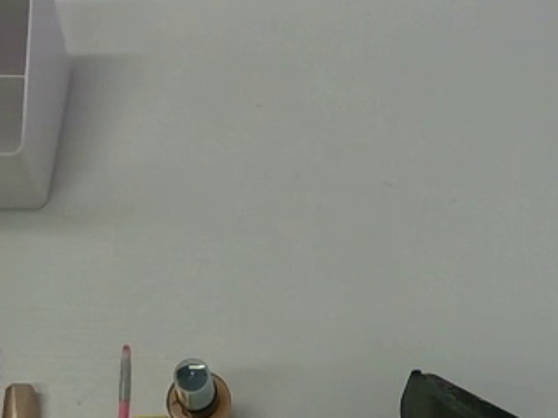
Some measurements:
- camera proximity the point at (14, 222) vs the point at (476, 63): The point at (14, 222)
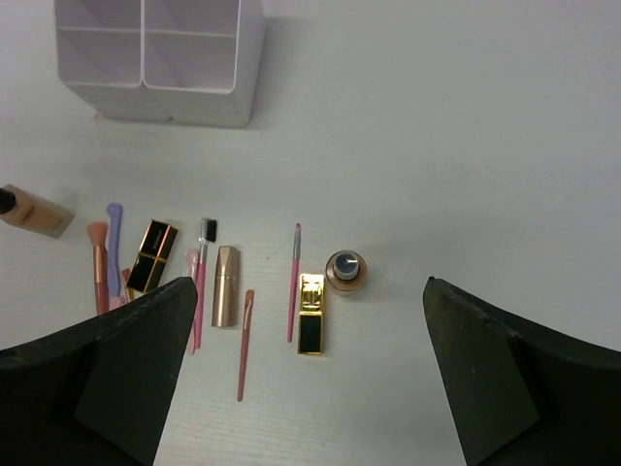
- camera proximity the point at (197, 141) vs the point at (313, 420): The point at (313, 420)
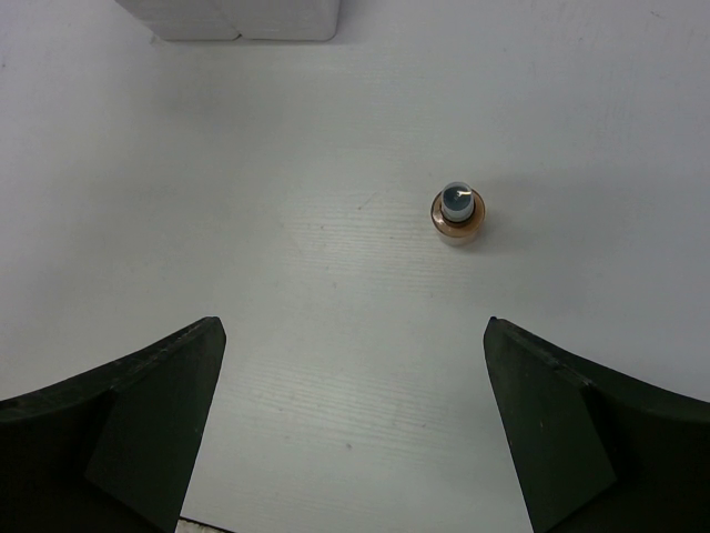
- camera proximity the point at (539, 218) vs the point at (111, 157): The point at (539, 218)
